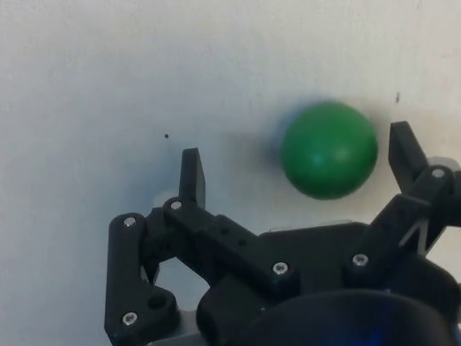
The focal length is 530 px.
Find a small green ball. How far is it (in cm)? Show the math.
Position in the image: (328, 149)
Edges: (279, 159), (377, 141)
Size in the image = sqrt((377 - 279)^2 + (159 - 141)^2) = 100 px
Physical size ≈ 4.4 cm
Distance from the camera = focal length * physical size / size in the image = 530 * 4.4 / 100 = 23.3 cm
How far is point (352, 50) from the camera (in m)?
0.239
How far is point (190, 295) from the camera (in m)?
0.350
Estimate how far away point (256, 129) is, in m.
0.268
